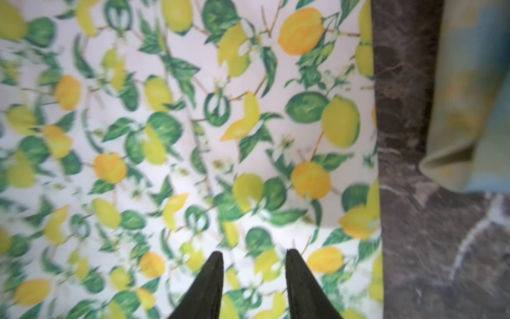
Prompt: From the jaws, how far left or right is the lemon skirt near (188,122)?
Response: Left: 1.7 inches.

Prompt: What's the forward offset of the lemon skirt near (188,122) from the fingertips along the tool axis?
Response: 2.2 inches.

Prompt: What is the vertical displacement of the lemon skirt near (188,122) from the gripper axis in the gripper's own frame?
Response: Up: 2.1 inches.

